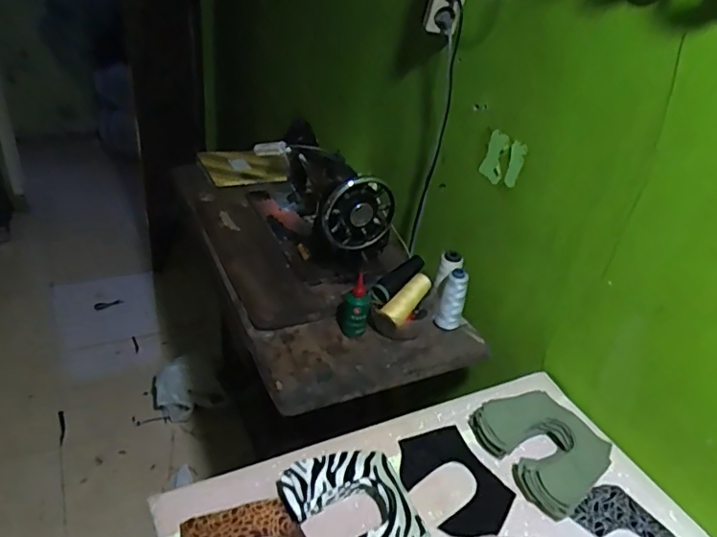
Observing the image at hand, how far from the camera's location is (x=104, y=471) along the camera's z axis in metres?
1.458

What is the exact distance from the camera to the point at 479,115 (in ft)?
3.026

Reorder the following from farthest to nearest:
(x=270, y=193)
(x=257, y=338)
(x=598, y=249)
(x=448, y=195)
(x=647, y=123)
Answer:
(x=270, y=193), (x=448, y=195), (x=257, y=338), (x=598, y=249), (x=647, y=123)

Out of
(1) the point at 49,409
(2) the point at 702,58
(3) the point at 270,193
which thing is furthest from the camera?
(1) the point at 49,409

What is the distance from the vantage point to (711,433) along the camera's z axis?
662mm

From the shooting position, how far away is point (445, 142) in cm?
101.0

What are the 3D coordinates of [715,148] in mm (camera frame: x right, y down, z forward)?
(393, -133, 604)

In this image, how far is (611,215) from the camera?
2.425ft

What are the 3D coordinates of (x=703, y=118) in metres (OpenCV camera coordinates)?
(0.385, -0.167, 0.612)

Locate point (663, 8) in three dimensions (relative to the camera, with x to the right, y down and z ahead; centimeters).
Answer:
(34.5, -29.4, 62.0)

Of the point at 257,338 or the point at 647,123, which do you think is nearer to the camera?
the point at 647,123

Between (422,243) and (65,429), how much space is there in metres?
1.155

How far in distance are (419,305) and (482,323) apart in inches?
6.52

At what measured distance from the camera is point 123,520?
1336 millimetres

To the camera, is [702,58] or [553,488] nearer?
[702,58]

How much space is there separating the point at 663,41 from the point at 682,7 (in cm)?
3.9

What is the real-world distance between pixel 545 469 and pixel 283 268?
1.905ft

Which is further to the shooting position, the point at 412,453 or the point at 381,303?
the point at 381,303

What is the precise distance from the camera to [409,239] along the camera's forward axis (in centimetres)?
119.1

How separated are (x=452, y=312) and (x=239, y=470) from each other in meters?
0.444

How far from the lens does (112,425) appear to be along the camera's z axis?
1579 millimetres

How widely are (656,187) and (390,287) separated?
43.1cm

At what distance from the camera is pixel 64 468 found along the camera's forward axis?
1452 millimetres
